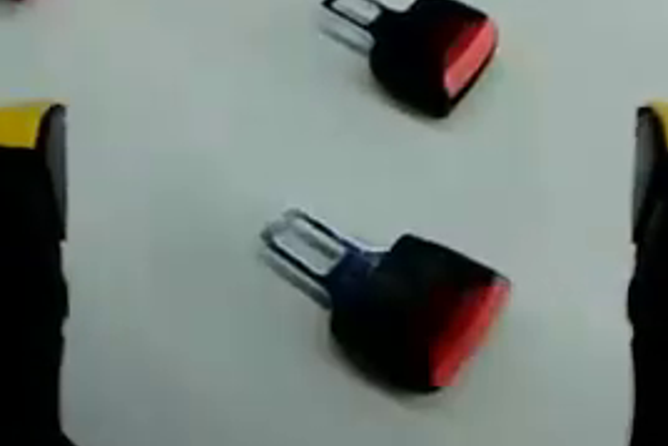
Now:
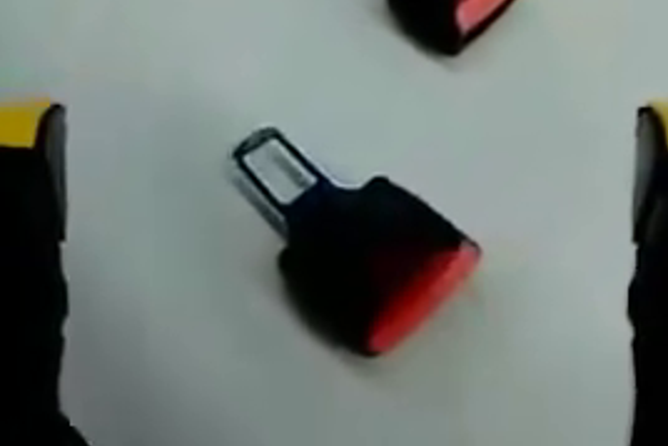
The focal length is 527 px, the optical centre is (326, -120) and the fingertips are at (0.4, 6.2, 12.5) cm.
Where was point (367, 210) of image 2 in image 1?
[400, 266]
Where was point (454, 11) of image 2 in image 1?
[441, 78]
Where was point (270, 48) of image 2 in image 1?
[273, 134]
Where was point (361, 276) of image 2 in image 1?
[405, 324]
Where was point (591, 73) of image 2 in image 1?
[573, 115]
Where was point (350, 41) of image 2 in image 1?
[344, 117]
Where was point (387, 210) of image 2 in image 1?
[418, 263]
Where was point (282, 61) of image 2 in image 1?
[287, 144]
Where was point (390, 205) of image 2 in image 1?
[420, 258]
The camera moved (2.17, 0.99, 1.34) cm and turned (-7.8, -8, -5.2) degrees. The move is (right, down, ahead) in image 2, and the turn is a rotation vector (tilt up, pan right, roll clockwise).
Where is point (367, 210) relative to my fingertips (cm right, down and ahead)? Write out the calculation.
In image 1: (400, 266)
Lens distortion: large, but it mostly cancels out here
Corrected for the turn = (400, 266) rotated by (7.8, 8, 5.2) degrees = (437, 181)
Disparity in x = 437 − 367 = 70 px
Pixels from centre = 437 − 326 = 111 px
Depth = (focal length × move right − pixels from centre × move ahead) ÷ disparity = (527 × 2.17 − 111 × 1.34) ÷ 70 = (1143.59 − 148.74) ÷ 70 = 994.85 ÷ 70 = 14.2 cm
Right of the camera ≈ 1.3 cm
Down from the camera ≈ 10.4 cm
Offset = (right, down, depth) − fingertips = (1.3, 10.4, 14.2) − (0.4, 6.2, 12.5) = (0.9, 4.2, 1.7) cm
Would closing now pinch that exact spot? no
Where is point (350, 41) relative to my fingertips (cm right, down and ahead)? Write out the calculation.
In image 1: (344, 117)
Lens distortion: large, but it mostly cancels out here
Corrected for the turn = (344, 117) rotated by (7.8, 8, 5.2) degrees = (398, 41)
Disparity in x = 398 − 350 = 48 px
Pixels from centre = 398 − 326 = 72 px
Depth = (focal length × move right − pixels from centre × move ahead) ÷ disparity = (527 × 2.17 − 72 × 1.34) ÷ 48 = (1143.59 − 96.48) ÷ 48 = 1047.11 ÷ 48 = 21.8 cm
Right of the camera ≈ 1.0 cm
Down from the camera ≈ 6.8 cm
Offset = (right, down, depth) − fingertips = (1.0, 6.8, 21.8) − (0.4, 6.2, 12.5) = (0.6, 0.6, 9.3) cm
Would closing now pinch that exact spot? no
